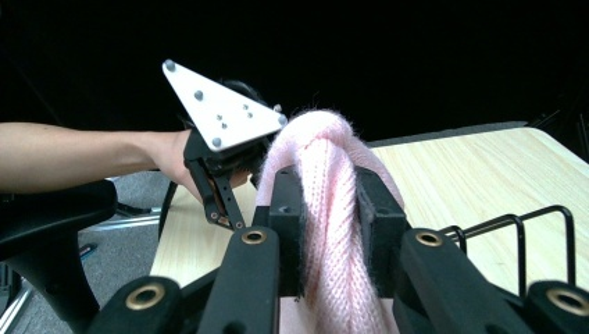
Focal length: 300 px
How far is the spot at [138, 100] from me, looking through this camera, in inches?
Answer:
Somewhere near 42.8 in.
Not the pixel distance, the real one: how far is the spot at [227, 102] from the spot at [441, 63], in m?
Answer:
The distance is about 1.060 m.
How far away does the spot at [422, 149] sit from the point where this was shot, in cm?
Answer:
48.0 cm.
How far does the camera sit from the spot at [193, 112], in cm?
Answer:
21.0 cm.
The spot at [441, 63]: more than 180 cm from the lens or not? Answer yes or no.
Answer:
no
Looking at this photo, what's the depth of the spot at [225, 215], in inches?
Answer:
Approximately 10.1 in.
